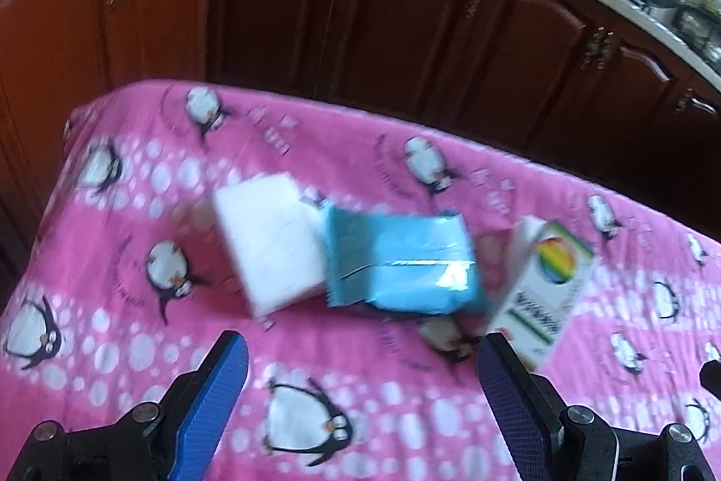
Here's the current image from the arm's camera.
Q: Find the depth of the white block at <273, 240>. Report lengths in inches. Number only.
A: 9.2
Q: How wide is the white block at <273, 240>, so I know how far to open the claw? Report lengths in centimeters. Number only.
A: 6.0
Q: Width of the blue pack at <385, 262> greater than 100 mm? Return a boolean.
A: False
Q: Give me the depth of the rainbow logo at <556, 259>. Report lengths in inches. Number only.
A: 9.7
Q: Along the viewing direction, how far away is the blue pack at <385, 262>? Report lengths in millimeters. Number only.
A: 228
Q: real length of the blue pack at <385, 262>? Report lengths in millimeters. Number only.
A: 102
